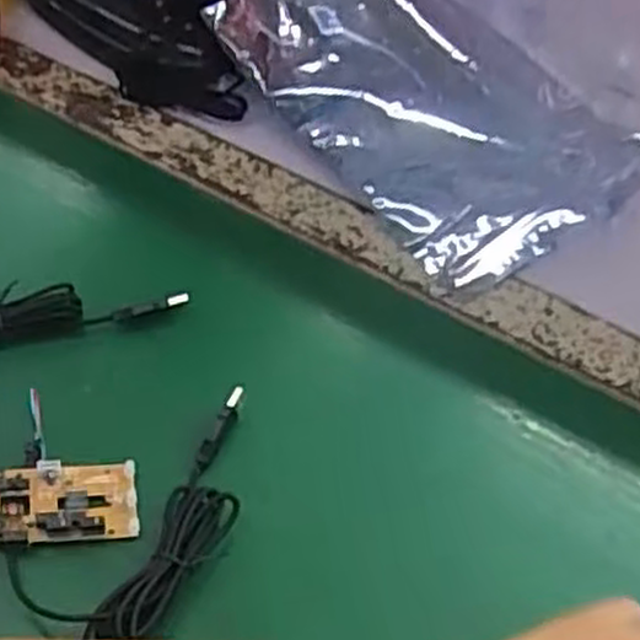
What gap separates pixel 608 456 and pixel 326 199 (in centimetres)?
25.2

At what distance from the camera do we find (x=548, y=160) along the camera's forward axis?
2.195 feet

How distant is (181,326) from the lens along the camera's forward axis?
0.572m

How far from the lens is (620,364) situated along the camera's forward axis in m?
0.607

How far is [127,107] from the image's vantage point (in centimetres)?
71.9

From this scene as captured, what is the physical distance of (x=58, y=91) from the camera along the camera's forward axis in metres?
0.724

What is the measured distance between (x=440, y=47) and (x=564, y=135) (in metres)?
0.105

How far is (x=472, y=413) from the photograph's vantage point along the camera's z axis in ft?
1.885

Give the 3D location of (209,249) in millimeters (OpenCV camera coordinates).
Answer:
(-73, -45, 613)

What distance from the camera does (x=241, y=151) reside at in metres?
0.698

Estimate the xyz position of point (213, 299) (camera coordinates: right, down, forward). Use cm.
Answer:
(-6.7, -1.3, 58.8)

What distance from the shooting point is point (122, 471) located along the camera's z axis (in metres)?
0.500

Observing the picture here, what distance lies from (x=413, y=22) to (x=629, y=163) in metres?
0.179

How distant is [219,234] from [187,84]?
163mm

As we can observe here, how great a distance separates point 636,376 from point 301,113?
289 millimetres

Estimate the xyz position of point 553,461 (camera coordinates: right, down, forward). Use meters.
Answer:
(0.129, 0.081, 0.557)

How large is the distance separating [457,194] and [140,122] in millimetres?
239

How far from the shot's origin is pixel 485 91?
27.14 inches
